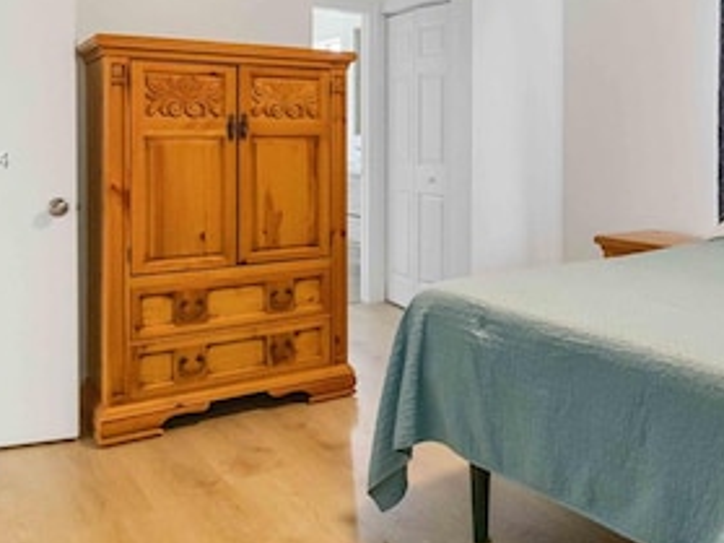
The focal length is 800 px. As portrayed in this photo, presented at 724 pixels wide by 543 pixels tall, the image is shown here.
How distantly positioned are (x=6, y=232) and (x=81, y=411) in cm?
79

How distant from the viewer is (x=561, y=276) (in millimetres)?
2426

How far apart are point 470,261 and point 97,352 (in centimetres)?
204

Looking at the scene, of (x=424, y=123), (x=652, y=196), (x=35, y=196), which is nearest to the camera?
(x=35, y=196)

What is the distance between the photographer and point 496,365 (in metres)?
2.07

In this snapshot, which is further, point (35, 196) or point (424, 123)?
point (424, 123)

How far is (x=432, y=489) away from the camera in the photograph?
2.78 metres

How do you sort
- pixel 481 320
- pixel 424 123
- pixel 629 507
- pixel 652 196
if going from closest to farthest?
pixel 629 507 < pixel 481 320 < pixel 652 196 < pixel 424 123

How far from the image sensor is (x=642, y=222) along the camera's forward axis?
4.29m

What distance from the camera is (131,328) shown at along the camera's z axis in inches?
129

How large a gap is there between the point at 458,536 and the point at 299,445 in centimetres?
90

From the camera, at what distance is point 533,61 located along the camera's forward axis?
4.68 meters

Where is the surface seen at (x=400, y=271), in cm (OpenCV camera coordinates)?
(28, -1, 543)

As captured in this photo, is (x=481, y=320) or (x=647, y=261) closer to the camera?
(x=481, y=320)

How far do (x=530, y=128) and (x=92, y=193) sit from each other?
8.17 ft

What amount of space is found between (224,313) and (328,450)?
733 millimetres

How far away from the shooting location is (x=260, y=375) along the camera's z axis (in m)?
3.56

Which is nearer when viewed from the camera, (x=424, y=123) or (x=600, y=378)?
(x=600, y=378)

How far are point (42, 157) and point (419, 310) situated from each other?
1.67 metres

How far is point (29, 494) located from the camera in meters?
2.90

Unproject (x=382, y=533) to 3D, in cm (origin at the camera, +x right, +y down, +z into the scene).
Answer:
(8, 75, 248)

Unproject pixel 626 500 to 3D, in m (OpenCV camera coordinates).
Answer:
(0.57, 0.48, 1.71)

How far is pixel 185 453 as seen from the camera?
3171mm
